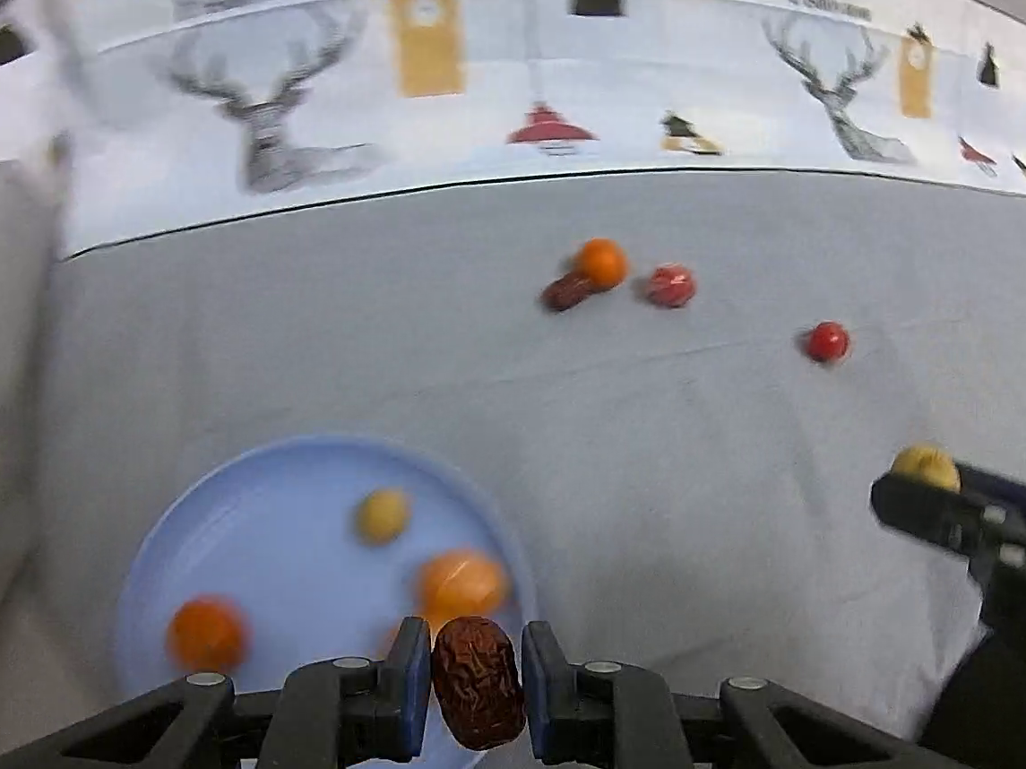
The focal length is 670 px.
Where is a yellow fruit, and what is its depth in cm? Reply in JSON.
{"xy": [381, 516], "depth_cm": 33.2}
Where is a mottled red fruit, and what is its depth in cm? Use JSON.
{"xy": [672, 288], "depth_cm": 43.4}
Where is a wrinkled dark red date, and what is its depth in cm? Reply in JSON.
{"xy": [479, 695], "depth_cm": 13.0}
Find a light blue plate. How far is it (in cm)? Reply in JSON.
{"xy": [285, 503], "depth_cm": 34.5}
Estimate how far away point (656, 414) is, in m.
0.399
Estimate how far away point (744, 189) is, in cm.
53.3
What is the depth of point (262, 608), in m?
0.316
